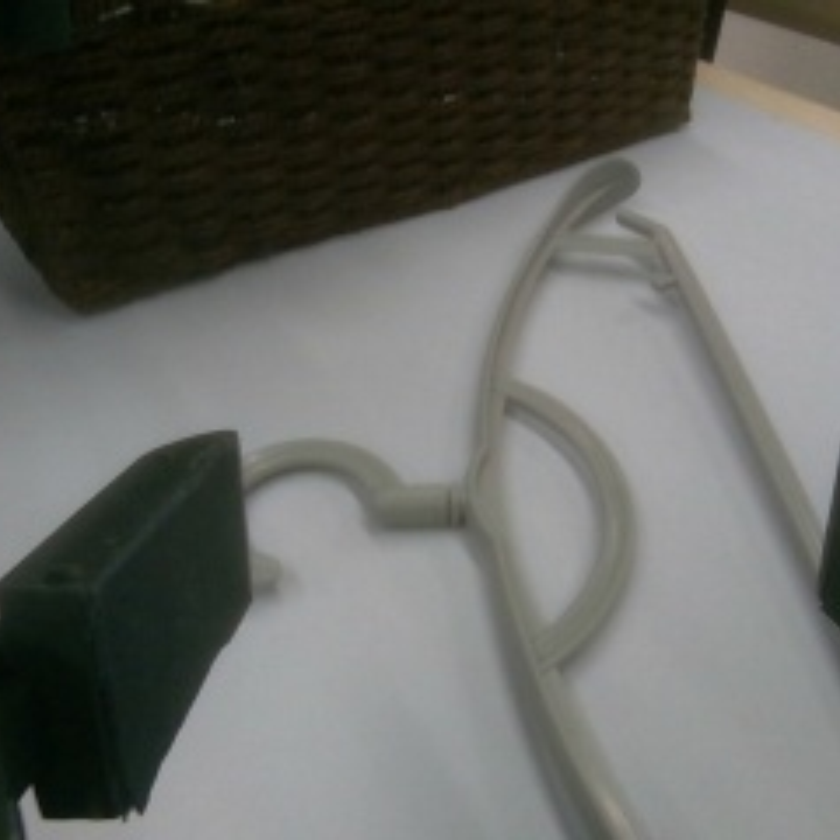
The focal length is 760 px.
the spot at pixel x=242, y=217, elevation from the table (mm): 25
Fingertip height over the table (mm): 108
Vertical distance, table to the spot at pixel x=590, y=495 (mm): 0
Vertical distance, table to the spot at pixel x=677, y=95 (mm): 22
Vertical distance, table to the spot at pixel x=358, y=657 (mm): 0
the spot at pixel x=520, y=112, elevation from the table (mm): 37
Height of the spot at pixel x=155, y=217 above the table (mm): 36
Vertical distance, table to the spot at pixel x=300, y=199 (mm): 25
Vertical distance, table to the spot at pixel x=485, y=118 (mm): 39
